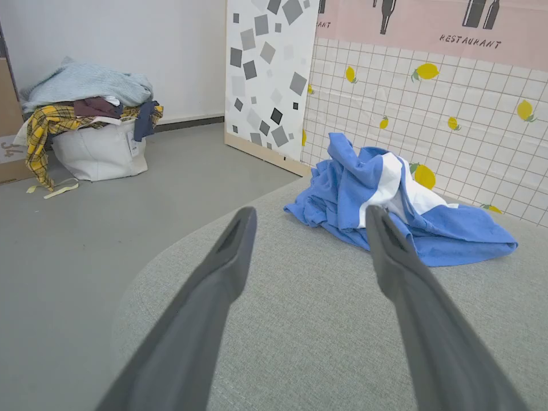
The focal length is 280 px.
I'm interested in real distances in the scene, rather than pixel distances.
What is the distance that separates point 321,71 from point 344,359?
44.49 inches

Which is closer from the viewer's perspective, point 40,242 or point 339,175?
point 339,175

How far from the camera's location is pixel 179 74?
170.3 cm

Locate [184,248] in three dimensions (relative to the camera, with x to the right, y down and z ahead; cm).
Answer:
(-11.7, 5.5, 38.1)

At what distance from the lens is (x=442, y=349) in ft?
0.214

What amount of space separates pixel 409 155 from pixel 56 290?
1166 mm

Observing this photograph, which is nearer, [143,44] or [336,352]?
[336,352]

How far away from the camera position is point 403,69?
923 mm

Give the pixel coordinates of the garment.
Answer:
(393, 210)

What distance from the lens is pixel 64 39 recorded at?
125.6cm

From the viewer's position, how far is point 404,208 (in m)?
0.347

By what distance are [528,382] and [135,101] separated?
1.385 metres

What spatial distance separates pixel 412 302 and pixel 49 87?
1.406 metres

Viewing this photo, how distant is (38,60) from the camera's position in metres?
1.229

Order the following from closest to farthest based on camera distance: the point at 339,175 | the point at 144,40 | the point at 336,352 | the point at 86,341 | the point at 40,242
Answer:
the point at 336,352, the point at 339,175, the point at 86,341, the point at 40,242, the point at 144,40

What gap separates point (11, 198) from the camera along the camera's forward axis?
111.4 centimetres

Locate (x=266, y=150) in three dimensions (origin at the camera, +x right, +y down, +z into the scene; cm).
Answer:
(-3.9, -29.5, 149.3)

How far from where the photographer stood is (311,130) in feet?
4.135
